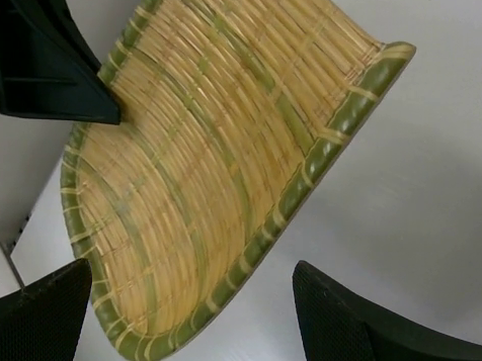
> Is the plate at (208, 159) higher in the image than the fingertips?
yes
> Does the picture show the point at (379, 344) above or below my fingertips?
below
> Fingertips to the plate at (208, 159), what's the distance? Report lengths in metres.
0.074 metres
